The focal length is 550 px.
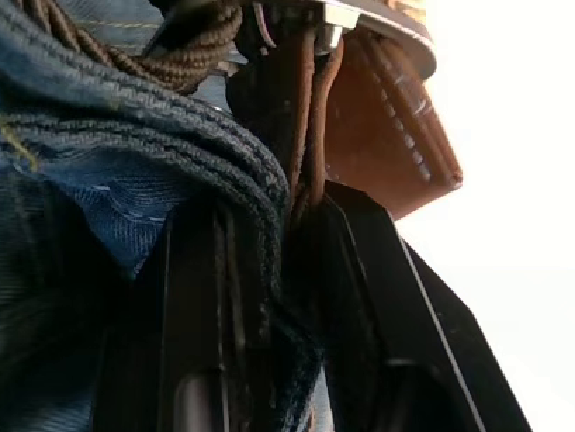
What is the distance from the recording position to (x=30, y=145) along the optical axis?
0.069m

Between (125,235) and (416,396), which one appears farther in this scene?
(125,235)

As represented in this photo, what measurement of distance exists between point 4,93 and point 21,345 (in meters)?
0.040

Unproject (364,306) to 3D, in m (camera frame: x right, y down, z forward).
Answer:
(0.009, 0.011, 0.067)

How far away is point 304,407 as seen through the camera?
3.30 inches

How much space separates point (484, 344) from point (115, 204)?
5.6 centimetres

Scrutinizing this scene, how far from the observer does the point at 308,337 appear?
8.0 cm

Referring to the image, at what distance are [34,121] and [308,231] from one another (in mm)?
41

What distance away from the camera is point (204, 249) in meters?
0.070

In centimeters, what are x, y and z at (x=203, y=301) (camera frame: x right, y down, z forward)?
(-1.0, 1.0, 6.4)

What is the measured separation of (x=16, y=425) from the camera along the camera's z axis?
0.077 meters

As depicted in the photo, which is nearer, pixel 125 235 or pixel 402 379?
pixel 402 379

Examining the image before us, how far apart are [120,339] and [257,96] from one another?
4.5 centimetres

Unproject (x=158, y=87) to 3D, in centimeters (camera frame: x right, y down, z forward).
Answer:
(-1.7, -1.6, 6.9)

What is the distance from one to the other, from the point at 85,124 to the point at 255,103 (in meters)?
0.030

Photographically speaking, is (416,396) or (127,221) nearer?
(416,396)

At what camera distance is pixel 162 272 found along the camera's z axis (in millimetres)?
67

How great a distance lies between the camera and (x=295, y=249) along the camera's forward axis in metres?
0.083

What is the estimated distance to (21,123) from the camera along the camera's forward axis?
6.7 cm

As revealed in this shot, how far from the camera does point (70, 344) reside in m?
0.088
